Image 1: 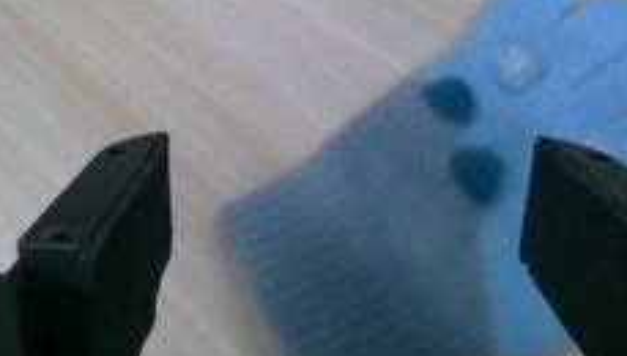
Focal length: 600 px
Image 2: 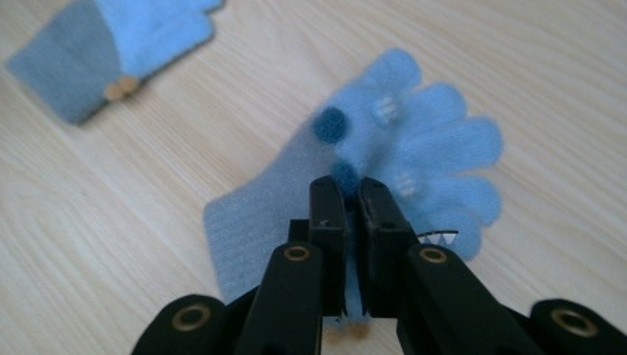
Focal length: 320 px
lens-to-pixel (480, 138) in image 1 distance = 14.1 centimeters.
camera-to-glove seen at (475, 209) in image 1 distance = 13.7 centimeters.
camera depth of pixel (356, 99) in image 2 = 10.2 centimeters.
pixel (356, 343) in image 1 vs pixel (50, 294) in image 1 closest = Pixel (50, 294) in image 1.
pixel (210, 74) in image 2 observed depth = 20.2 centimeters.
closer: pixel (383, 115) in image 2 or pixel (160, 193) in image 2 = Pixel (383, 115) in image 2.
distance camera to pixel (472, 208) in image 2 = 11.4 centimeters.
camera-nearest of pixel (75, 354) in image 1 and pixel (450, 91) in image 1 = Pixel (75, 354) in image 1.
